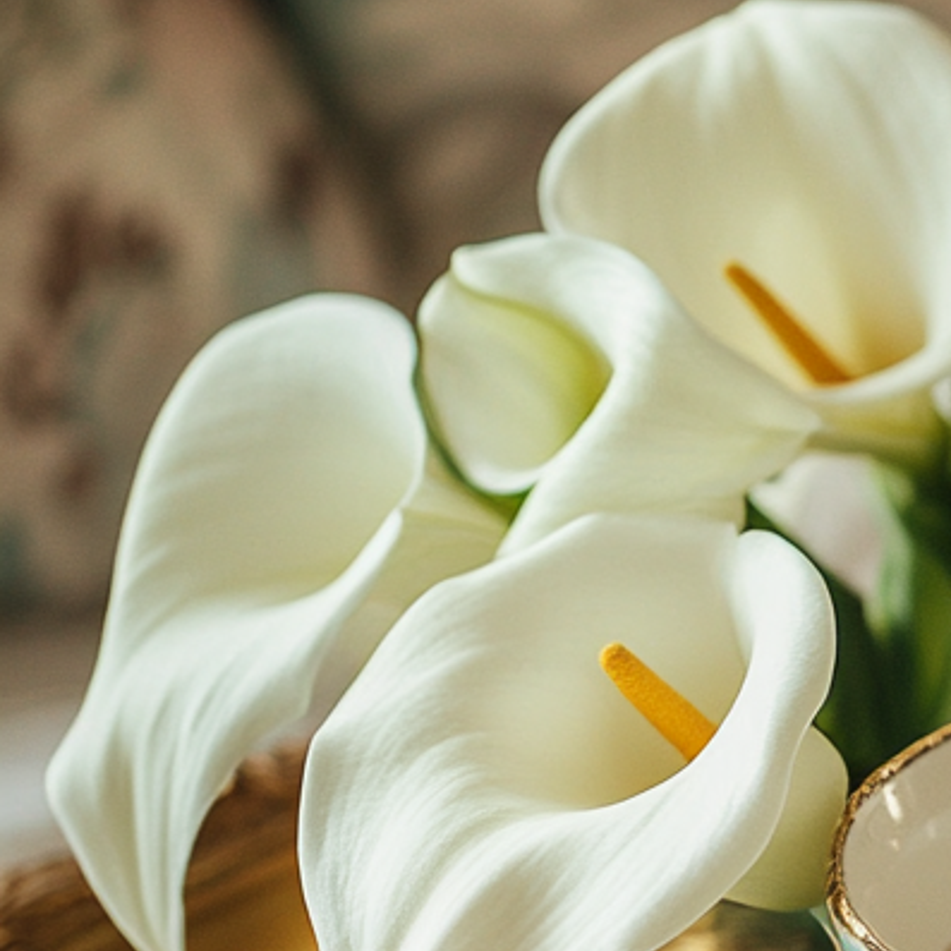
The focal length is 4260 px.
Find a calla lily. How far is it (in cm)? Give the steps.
Location: (252, 580)
Endpoints: (104, 904), (382, 305)
Size in the image = √((382 - 104)² + (904 - 305)²) = 660 px
Physical size ≈ 8.8 cm
Distance from the camera = focal length × physical size / size in the image = 4260 × 8.8 / 660 = 56.8 cm
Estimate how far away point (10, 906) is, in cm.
64.9
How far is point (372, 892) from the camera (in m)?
0.498
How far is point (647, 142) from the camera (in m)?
0.594
